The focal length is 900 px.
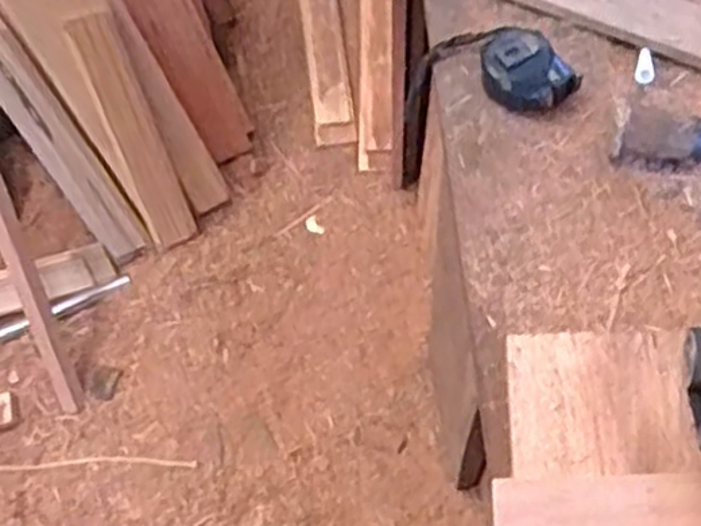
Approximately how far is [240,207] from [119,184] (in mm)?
228

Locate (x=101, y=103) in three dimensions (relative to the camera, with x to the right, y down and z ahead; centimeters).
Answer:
(-42.4, -27.5, 163.2)

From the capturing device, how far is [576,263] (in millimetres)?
643

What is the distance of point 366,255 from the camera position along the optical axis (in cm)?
174.4

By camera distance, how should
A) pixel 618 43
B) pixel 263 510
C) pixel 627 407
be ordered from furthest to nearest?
pixel 263 510, pixel 618 43, pixel 627 407

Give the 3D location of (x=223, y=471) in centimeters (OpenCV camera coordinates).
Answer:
(-21.5, 35.8, 156.8)

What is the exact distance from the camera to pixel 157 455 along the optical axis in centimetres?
160.4

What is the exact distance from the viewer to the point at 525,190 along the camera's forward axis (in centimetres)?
68.0

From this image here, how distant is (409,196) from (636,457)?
1263 millimetres

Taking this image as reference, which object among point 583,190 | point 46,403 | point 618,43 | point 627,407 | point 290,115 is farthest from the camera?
point 290,115

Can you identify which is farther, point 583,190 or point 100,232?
point 100,232

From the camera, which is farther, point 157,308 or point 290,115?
point 290,115

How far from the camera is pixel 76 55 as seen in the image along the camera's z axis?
157.0 cm

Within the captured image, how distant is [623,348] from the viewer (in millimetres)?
584

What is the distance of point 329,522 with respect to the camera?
59.17 inches

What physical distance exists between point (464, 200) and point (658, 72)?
0.676 ft

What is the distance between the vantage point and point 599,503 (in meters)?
0.517

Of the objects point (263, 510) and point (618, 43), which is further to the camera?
point (263, 510)

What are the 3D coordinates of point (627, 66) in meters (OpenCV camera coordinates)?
(0.231, -0.164, 0.733)

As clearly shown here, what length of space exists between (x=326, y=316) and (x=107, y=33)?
0.609 metres

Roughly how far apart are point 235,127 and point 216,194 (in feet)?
0.498

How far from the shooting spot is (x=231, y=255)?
1.761 metres

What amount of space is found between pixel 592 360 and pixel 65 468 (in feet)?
4.149
